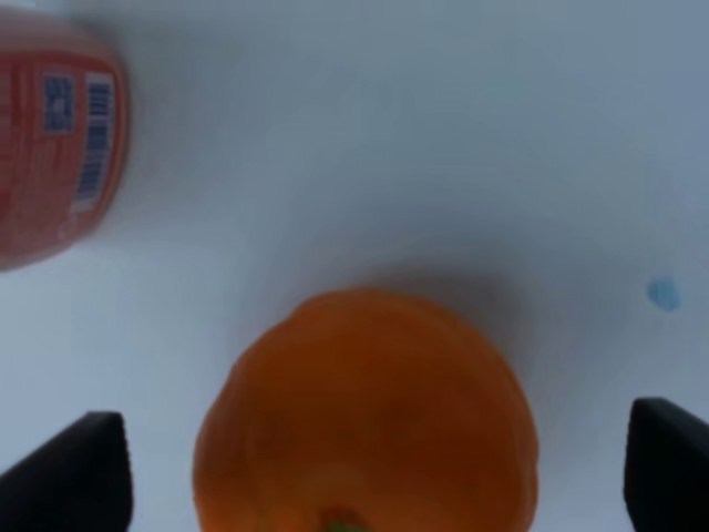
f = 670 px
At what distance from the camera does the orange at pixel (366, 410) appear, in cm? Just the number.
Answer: 12.2
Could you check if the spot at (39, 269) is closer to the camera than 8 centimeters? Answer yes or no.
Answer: No.
